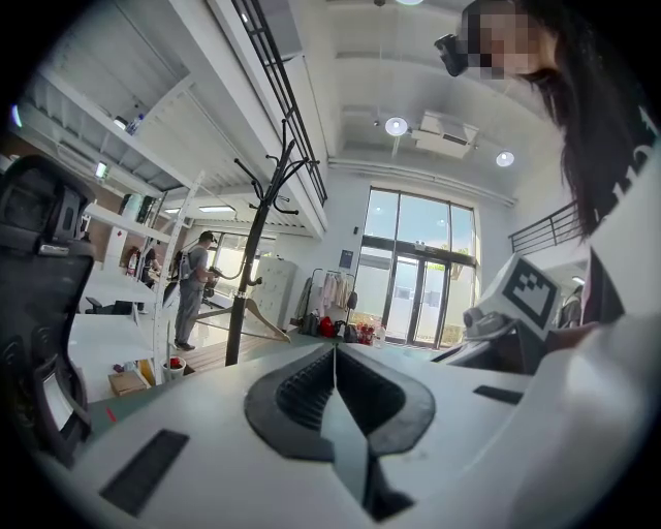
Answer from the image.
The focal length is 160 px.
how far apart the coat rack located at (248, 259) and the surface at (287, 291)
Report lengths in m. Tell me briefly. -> 3.28m
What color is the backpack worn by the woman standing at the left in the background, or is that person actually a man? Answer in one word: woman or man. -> Man
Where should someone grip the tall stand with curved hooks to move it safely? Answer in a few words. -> By its central pole
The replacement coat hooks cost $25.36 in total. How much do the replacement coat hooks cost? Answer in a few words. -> $25.36 in total
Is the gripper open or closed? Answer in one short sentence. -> The gripper is closed.
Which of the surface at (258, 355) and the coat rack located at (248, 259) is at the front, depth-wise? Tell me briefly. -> I'd say the coat rack located at (248, 259).
